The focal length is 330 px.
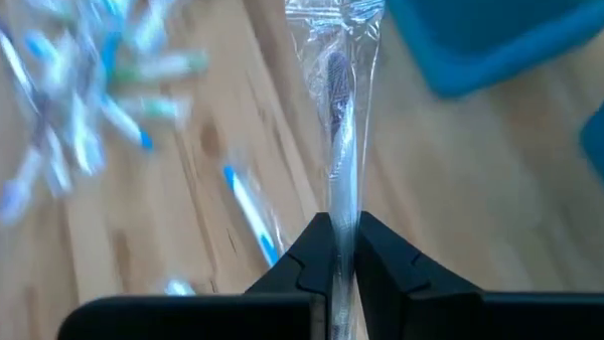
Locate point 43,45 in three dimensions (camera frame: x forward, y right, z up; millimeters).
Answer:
(326, -252, 121)

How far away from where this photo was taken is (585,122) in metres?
0.18

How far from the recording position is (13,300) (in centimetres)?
29.6

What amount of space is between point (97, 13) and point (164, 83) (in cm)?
10.0

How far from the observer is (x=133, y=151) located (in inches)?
11.24

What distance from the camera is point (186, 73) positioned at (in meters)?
0.28

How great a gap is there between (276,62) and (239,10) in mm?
65

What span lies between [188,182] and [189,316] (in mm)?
240

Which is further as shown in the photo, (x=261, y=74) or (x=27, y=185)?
(x=27, y=185)

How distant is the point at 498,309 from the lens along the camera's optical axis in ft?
0.11

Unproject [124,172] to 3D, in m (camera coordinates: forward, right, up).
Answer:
(0.284, -0.152, -0.002)

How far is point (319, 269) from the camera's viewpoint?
6.7 centimetres

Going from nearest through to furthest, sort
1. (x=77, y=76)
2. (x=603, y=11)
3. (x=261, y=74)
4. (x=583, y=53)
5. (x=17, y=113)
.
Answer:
(x=603, y=11)
(x=583, y=53)
(x=261, y=74)
(x=77, y=76)
(x=17, y=113)

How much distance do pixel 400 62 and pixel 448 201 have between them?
10.2cm

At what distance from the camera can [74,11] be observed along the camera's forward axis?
0.33m

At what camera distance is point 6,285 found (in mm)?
302

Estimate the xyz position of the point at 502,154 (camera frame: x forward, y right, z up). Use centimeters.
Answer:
(19.7, 12.5, 1.0)

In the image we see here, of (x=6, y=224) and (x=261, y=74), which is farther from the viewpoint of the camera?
(x=6, y=224)

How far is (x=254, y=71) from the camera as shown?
26.4 cm

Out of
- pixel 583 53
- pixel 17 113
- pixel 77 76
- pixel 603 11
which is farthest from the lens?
pixel 17 113

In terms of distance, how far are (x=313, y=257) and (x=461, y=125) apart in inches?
6.93

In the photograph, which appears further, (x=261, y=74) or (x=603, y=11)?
(x=261, y=74)

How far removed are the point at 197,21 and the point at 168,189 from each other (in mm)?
150
